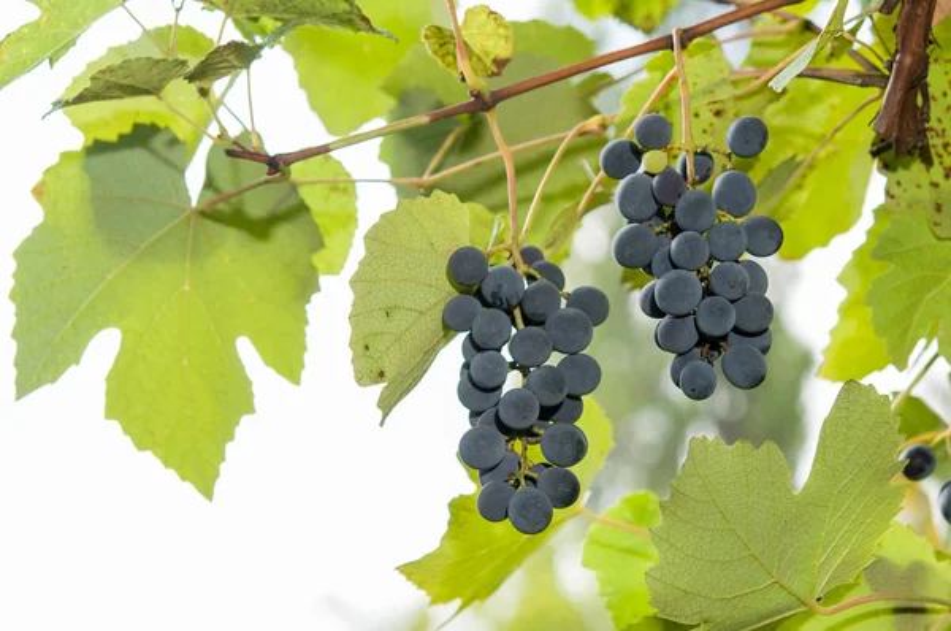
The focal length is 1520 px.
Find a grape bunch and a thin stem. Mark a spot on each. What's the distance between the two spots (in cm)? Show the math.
Grape bunch: pixel (522, 382), depth ≈ 55.6 cm
Thin stem: pixel (511, 184), depth ≈ 58.6 cm
Difference across the image ≈ 7.5 cm
Depth difference = 58.6 - 55.6 = 3.0 cm
Straight-line distance = sqrt(difference across the image^2 + depth difference^2) = sqrt(7.5^2 + 3.0^2) = 8.1 cm
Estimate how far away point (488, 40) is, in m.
0.674
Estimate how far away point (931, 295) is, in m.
0.703
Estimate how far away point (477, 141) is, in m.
0.798
